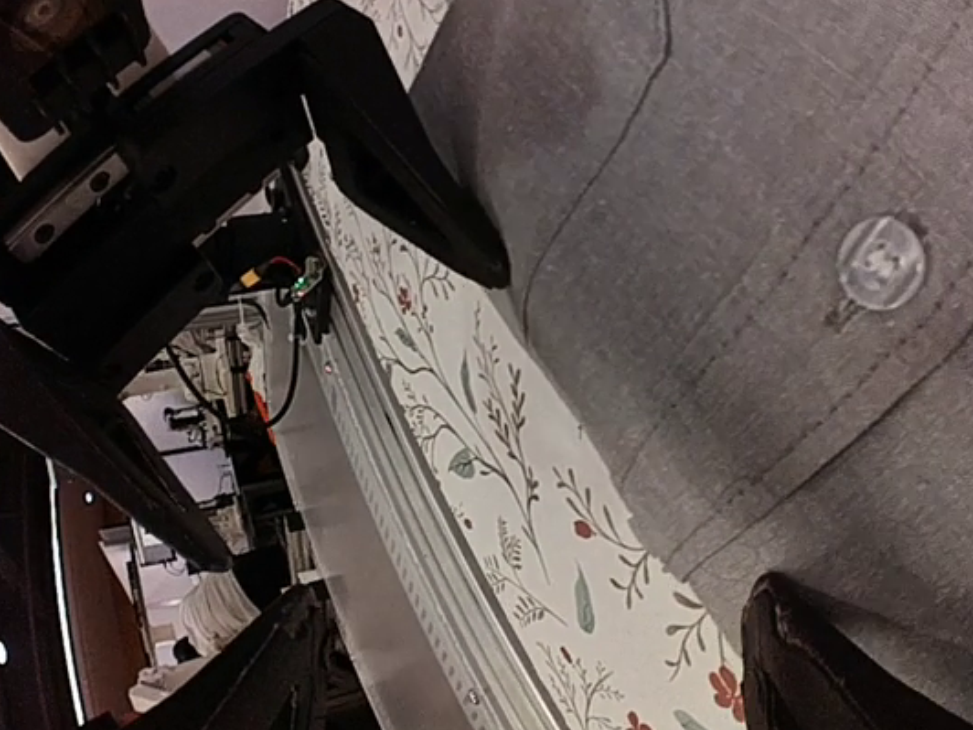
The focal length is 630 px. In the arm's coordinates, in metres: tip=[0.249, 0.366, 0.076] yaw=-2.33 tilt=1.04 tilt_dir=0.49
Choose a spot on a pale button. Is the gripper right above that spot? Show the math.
Pale button: at (880, 255)
Going straight down, the gripper lands at: (695, 543)
Error right in the image ≈ 0.033 m
Error up in the image ≈ 0.059 m
Image right, in the arm's axes = (cos(yaw), sin(yaw)) = (cos(-2.33), sin(-2.33)) = (-0.688, -0.725)
Image up, in the arm's axes = (-sin(yaw), cos(yaw)) = (0.725, -0.688)
Move = error right * image right + error up * image up = 0.033 * (-0.688, -0.725) + 0.059 * (0.725, -0.688) = (0.020, -0.065) m
Goal = tip + move = (0.249, 0.366) + (0.020, -0.065) = (0.269, 0.301) m
Length of the move = sqrt(0.020^2 + (-0.065)^2) = 0.068 m
Lined up (within 0.02 m)? 0.068 >= 0.02, so no
